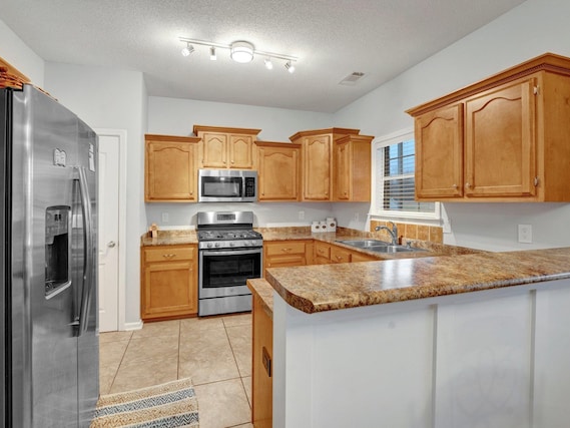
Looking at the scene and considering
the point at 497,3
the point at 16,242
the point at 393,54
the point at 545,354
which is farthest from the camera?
the point at 393,54

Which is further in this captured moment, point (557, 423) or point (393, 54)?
point (393, 54)

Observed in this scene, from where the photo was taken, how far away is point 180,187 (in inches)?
148

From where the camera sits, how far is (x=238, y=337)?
9.93ft

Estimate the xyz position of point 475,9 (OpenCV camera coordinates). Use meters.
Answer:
(1.39, -1.50, 2.18)

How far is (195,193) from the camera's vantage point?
3844 mm

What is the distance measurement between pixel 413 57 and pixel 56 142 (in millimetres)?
3047

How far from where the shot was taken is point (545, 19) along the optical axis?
78.3 inches

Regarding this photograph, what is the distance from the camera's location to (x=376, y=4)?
214 centimetres

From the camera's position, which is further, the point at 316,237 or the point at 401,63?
the point at 316,237

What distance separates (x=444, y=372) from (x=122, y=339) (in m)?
3.02

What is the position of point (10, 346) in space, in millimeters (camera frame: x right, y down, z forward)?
(-958, 461, 1011)

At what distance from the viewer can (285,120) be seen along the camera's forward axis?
461 centimetres

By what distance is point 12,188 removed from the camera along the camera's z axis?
997 mm

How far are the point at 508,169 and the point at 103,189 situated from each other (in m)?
3.56

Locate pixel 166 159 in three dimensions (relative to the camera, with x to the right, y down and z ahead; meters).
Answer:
(-1.50, -0.68, 3.69)

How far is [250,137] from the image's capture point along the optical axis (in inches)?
159

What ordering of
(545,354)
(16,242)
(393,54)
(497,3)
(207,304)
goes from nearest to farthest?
1. (16,242)
2. (545,354)
3. (497,3)
4. (393,54)
5. (207,304)

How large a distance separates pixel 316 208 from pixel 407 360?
12.6ft

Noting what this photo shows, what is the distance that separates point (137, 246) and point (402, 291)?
10.1 feet

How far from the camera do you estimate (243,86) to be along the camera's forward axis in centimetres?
364

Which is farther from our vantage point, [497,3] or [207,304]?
[207,304]

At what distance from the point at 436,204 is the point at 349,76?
1721mm
